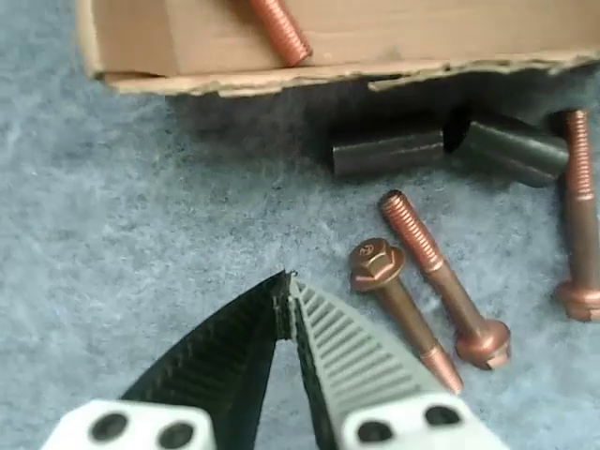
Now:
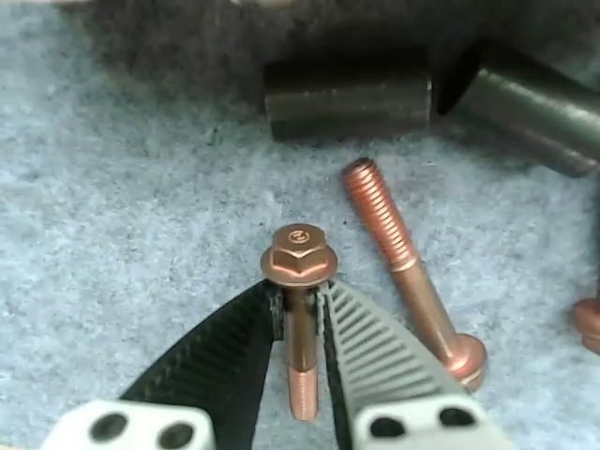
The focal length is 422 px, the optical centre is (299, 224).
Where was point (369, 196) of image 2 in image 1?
[402, 217]
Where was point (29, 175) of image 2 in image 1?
[127, 226]
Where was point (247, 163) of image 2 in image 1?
[306, 201]
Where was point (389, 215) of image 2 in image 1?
[418, 230]
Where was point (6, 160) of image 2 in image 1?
[109, 216]
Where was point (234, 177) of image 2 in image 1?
[296, 212]
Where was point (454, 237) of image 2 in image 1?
[462, 243]
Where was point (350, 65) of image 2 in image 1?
[386, 123]
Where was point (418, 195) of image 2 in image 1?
[432, 214]
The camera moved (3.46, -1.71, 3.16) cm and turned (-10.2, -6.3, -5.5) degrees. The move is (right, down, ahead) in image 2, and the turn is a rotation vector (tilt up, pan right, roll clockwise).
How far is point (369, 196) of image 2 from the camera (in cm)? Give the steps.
In image 1: (402, 217)
Lens distortion: small
Corrected for the turn = (402, 217) rotated by (10.2, 6.3, 5.5) degrees = (459, 152)
Shift in x = 459 - 369 = 90 px
Pixels from centre = 459 - 299 = 160 px
Depth = (focal length * move right - pixels from centre * move ahead) / shift = (422 * 3.46 - 160 * 3.16) / 90 = (1460.12 - 505.6) / 90 = 954.52 / 90 = 10.6 cm
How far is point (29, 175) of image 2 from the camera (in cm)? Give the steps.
In image 1: (127, 226)
Lens distortion: small
Corrected for the turn = (127, 226) rotated by (10.2, 6.3, 5.5) degrees = (181, 137)
Shift in x = 181 - 29 = 152 px
Pixels from centre = 181 - 299 = -118 px
Depth = (focal length * move right - pixels from centre * move ahead) / shift = (422 * 3.46 - (-118) * 3.16) / 152 = (1460.12 - (-372.88)) / 152 = 1833 / 152 = 12.1 cm
